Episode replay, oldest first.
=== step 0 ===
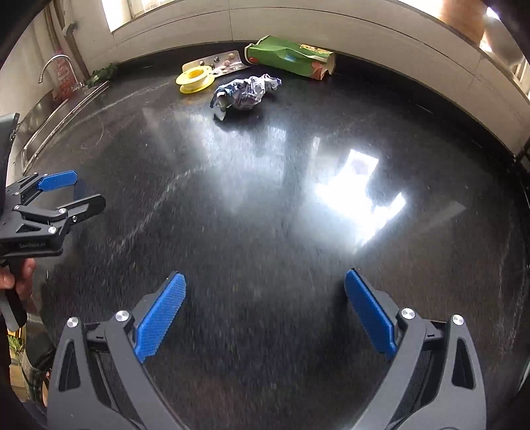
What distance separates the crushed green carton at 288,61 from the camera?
That's 0.235 m.

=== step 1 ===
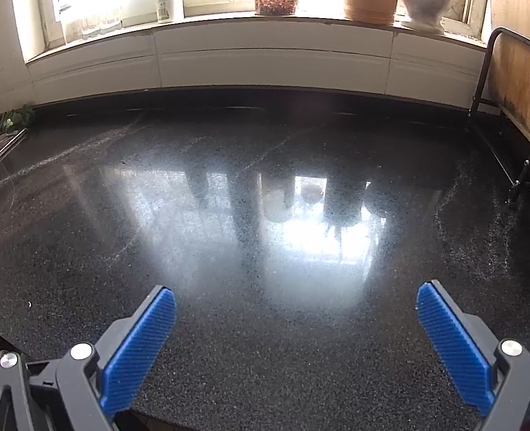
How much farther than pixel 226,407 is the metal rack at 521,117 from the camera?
The gap is 0.124 m.

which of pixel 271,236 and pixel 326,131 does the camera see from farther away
Pixel 326,131, it's more distant.

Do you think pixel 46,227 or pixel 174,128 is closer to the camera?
Pixel 46,227 is nearer.

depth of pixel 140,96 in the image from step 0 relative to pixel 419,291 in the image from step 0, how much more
It's 0.157 m deeper.

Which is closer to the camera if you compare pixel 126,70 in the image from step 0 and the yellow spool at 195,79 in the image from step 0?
It's the yellow spool at 195,79 in the image from step 0.

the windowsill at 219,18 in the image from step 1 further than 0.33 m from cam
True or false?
true

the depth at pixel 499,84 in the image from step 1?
The depth is 0.368 m.

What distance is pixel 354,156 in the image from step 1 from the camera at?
Estimated at 0.416 m.

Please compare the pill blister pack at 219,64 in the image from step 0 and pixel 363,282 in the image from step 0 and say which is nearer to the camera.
Pixel 363,282 in the image from step 0 is in front.

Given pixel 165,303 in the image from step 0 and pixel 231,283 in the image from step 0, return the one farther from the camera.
Pixel 231,283 in the image from step 0.

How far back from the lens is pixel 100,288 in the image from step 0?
0.114 m from the camera.

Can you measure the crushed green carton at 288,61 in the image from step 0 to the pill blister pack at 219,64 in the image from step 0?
0.127 m or so.

